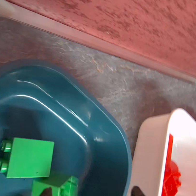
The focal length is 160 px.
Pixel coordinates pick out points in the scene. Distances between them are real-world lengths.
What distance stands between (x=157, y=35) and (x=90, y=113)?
0.669ft

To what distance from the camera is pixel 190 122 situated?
29.9 centimetres

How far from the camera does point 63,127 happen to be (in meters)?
0.199

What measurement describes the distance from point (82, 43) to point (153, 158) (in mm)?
194

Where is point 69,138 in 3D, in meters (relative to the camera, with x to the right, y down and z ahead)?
(-0.037, 0.048, 0.202)

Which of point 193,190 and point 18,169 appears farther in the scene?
point 193,190

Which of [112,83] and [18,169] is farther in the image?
[112,83]

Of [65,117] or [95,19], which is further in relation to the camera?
[95,19]

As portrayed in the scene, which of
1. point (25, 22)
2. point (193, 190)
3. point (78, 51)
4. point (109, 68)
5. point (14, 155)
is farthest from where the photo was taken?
point (193, 190)

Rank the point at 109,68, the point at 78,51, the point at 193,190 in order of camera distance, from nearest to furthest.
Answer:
the point at 78,51 → the point at 109,68 → the point at 193,190

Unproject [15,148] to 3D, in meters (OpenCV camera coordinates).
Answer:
(-0.072, 0.042, 0.136)

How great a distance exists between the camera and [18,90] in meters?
0.165

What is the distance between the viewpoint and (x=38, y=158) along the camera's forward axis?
0.147 meters

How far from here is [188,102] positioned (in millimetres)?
451

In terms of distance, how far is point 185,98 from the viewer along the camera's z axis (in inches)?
17.40

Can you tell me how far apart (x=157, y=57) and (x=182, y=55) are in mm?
55

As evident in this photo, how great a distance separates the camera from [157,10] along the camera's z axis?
0.232 meters

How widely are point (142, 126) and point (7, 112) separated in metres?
0.217

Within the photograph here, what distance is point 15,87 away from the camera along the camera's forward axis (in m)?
0.161

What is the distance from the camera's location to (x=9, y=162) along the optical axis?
0.132 metres

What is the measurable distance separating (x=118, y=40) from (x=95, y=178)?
228mm

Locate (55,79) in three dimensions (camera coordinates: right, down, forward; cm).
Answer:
(-3.9, -1.5, 14.6)

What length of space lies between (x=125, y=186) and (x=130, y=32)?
0.740 feet
